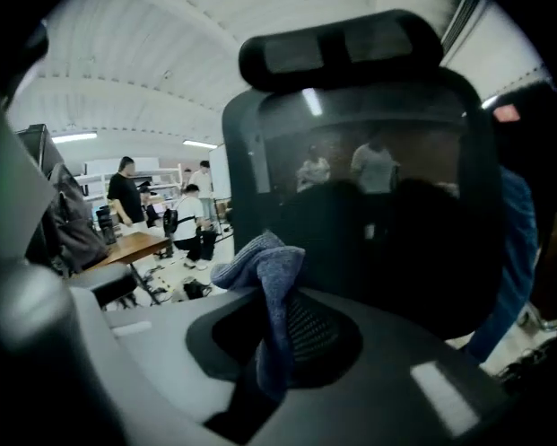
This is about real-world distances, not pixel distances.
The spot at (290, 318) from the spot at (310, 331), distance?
It comes to 2.2 cm.
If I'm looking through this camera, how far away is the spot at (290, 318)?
Depth: 9.2 cm.
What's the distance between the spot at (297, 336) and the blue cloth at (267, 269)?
It comes to 5.6 cm.
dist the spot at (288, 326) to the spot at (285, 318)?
Roughly 0.8 cm.
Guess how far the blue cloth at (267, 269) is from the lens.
About 9.4 cm.
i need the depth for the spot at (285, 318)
About 9.0 cm.
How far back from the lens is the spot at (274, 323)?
Close to 8.9 cm.
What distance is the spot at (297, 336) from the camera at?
Estimated at 8.4 cm.
